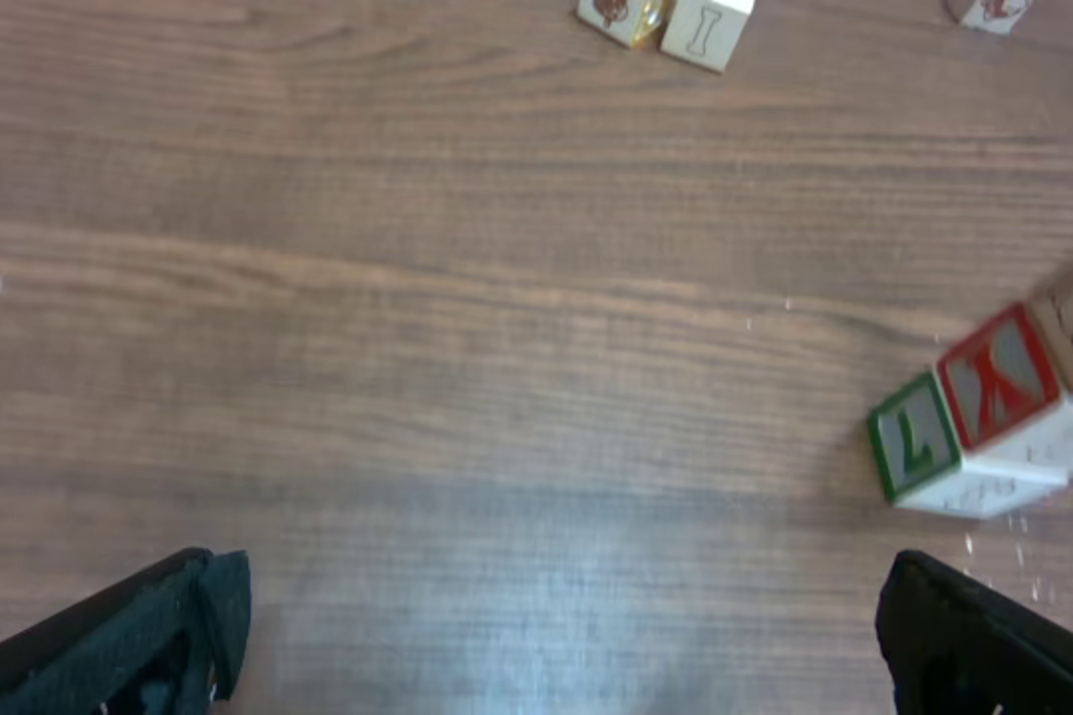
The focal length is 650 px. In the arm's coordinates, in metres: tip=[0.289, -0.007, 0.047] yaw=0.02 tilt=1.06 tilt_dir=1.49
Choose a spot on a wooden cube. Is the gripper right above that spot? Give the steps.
Wooden cube: pixel (686, 38)
Going straight down, the gripper lands at: (485, 654)
Offset right in the picture ≈ 0.073 m
Offset up in the picture ≈ 0.247 m
Picture right, in the arm's axes = (cos(yaw), sin(yaw)) = (cos(0.02), sin(0.02)) = (1.000, 0.020)
Picture up, in the arm's axes = (-sin(yaw), cos(yaw)) = (-0.020, 1.000)
Move = offset right * picture right + offset up * picture up = 0.073 * (1.000, 0.020) + 0.247 * (-0.020, 1.000) = (0.068, 0.248) m
Target = tip + move = (0.289, -0.007) + (0.068, 0.248) = (0.357, 0.241) m
Distance to move = sqrt(0.068^2 + 0.248^2) = 0.257 m
Lined up (within 0.02 m)? 0.257 >= 0.02, so no
